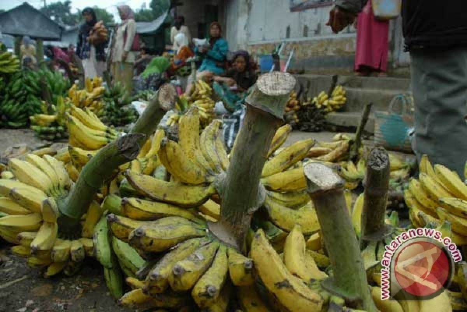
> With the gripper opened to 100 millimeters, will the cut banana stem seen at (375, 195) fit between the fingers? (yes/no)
Yes.
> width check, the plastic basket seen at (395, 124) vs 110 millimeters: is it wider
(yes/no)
Yes.
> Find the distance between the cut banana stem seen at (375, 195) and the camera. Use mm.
Approximately 1425 millimeters.
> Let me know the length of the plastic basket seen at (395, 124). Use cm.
close to 40 centimeters
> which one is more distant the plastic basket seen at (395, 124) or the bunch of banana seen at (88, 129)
The plastic basket, by depth.
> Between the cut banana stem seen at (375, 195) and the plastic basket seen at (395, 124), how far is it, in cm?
Roughly 302 centimeters.
